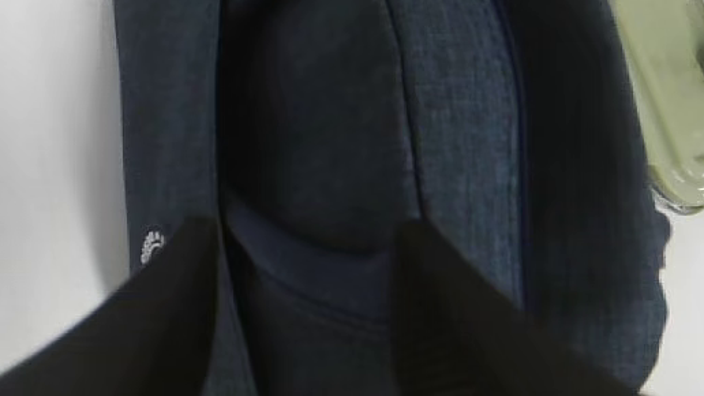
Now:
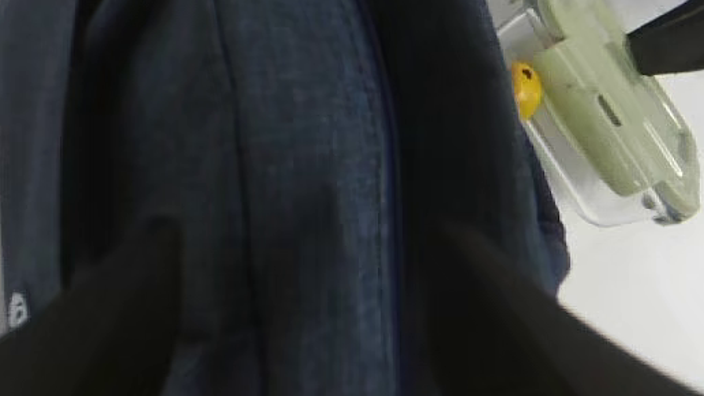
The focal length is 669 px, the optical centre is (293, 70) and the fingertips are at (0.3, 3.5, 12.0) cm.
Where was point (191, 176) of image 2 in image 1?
[353, 121]
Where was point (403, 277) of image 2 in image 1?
[527, 226]
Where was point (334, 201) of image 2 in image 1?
[479, 150]
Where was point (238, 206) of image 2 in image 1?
[407, 143]
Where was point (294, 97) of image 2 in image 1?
[448, 56]
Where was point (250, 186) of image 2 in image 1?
[417, 127]
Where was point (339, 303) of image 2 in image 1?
[482, 238]
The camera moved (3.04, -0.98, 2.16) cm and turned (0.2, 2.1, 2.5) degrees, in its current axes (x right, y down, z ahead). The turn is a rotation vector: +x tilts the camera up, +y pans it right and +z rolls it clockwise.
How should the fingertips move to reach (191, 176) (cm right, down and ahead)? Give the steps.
Match in image 1: (353, 121)
Lens distortion: small
Corrected for the turn = (353, 121) rotated by (-0.2, -2.1, -2.5) degrees = (331, 121)
Parallax in x = 331 - 191 = 140 px
Pixels from centre = 331 - 293 = 38 px
Depth = (focal length * move right - pixels from centre * move ahead) / parallax = (669 * 3.04 - 38 * 2.16) / 140 = (2033.76 - 82.08) / 140 = 1951.68 / 140 = 13.9 cm
Right of the camera = (x - centre x) * depth / focal length = (191 - 293) * 13.9 / 669 = -2.1 cm
Down from the camera = (y - centre y) * depth / focal length = (176 - 70) * 13.9 / 669 = 2.2 cm
Offset = (right, down, depth) - fingertips = (-2.1, 2.2, 13.9) - (0.3, 3.5, 12.0) = (-2.4, -1.3, 1.9) cm
Between the fingers? no
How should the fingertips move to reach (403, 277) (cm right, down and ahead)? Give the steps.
Match in image 1: (527, 226)
Lens distortion: small
Corrected for the turn = (527, 226) rotated by (-0.2, -2.1, -2.5) degrees = (507, 217)
Parallax in x = 507 - 403 = 104 px
Pixels from centre = 507 - 293 = 214 px
Depth = (focal length * move right - pixels from centre * move ahead) / parallax = (669 * 3.04 - 214 * 2.16) / 104 = (2033.76 - 462.24) / 104 = 1571.52 / 104 = 15.1 cm
Right of the camera = (x - centre x) * depth / focal length = (403 - 293) * 15.1 / 669 = 2.5 cm
Down from the camera = (y - centre y) * depth / focal length = (277 - 70) * 15.1 / 669 = 4.7 cm
Offset = (right, down, depth) - fingertips = (2.5, 4.7, 15.1) - (0.3, 3.5, 12.0) = (2.2, 1.2, 3.1) cm
Between the fingers? no
